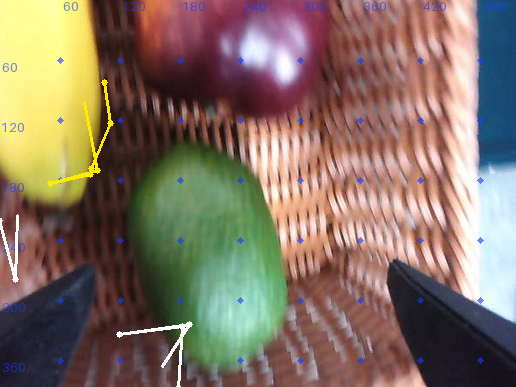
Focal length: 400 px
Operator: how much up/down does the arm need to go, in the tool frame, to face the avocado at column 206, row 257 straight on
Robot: up: 0.004 metres
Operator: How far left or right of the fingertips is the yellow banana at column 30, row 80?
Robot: left: 0.063 metres
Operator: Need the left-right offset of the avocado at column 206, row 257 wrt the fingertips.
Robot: left: 0.013 metres
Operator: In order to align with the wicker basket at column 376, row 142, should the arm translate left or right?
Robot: right
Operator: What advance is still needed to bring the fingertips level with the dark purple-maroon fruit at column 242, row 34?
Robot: approximately 0.014 metres
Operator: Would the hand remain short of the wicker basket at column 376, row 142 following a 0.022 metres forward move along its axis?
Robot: yes
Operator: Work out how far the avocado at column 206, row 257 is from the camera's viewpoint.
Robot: approximately 0.125 metres
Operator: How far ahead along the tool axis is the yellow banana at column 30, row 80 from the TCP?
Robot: approximately 0.014 metres
